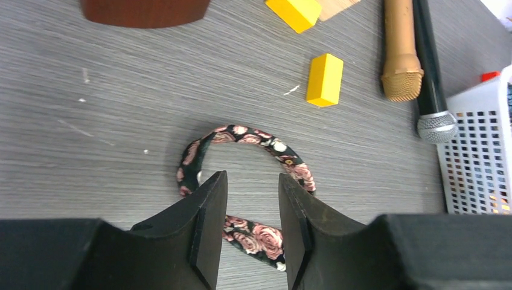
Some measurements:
Q1. Which way, left or right, should the fabric at pixel (256, 238) be dragged across the image to reach the white basket at pixel (475, 155)?
a) right b) left
A1. a

Q2. Moving the white basket at pixel (475, 155) toward the fabric at pixel (256, 238): up or down, as seen in the picture?
a) up b) down
A2. b

